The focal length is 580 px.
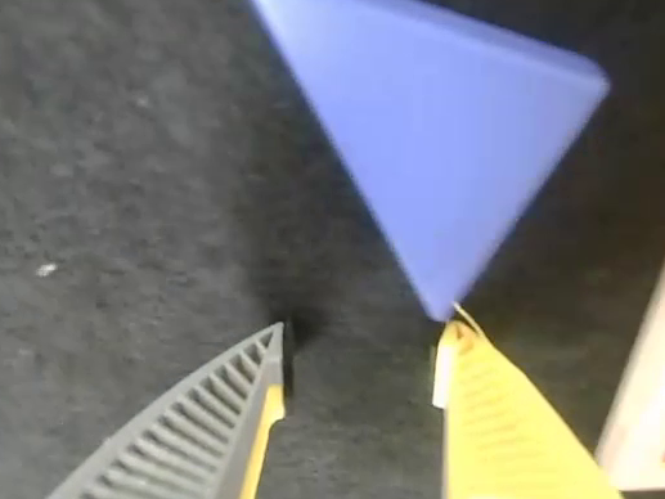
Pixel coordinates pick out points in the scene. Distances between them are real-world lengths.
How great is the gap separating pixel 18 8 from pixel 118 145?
22mm

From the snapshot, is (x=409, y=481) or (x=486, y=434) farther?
(x=409, y=481)

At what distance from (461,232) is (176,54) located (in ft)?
0.164

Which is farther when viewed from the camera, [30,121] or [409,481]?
[409,481]

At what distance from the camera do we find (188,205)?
0.310 ft

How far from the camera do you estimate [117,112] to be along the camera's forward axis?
0.083 metres

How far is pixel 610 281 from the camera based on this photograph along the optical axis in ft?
0.355

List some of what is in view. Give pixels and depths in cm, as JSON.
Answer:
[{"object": "periwinkle triangle", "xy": [434, 157], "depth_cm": 8.5}]

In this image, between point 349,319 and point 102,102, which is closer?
point 102,102

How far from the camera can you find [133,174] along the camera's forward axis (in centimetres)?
9.1

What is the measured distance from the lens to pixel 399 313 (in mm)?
114

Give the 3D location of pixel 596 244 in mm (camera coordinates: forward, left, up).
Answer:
(103, -45, 1)

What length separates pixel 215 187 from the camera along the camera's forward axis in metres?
0.092

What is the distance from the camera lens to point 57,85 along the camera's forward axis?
0.264 feet

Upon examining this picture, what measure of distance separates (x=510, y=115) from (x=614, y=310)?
53mm

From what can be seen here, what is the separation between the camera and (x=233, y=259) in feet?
0.336

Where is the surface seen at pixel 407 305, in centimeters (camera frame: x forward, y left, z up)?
(11.2, -1.4, -1.1)

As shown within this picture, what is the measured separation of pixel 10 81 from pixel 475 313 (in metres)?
0.087
